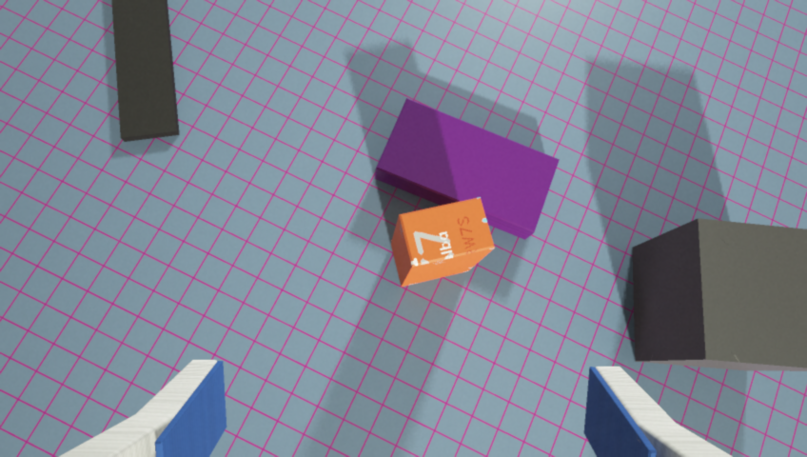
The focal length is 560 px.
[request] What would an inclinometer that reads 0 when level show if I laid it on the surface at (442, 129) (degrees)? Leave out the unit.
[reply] 0
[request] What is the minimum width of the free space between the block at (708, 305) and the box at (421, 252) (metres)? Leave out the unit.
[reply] 0.09
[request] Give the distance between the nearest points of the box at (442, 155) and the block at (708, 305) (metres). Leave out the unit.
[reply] 0.05
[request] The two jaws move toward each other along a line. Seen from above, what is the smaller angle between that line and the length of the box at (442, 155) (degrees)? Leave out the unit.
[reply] 21
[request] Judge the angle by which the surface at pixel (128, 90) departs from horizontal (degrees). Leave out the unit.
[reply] 0
